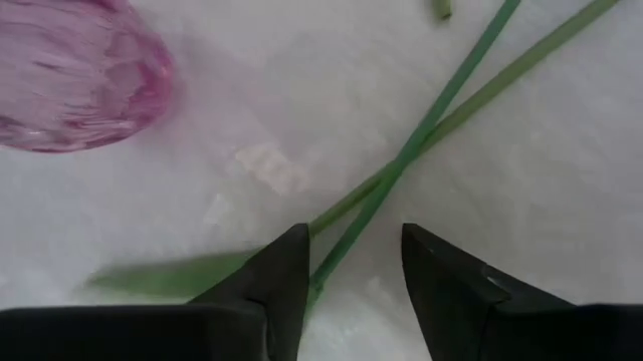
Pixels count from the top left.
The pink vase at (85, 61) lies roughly 96 mm from the fingertips.
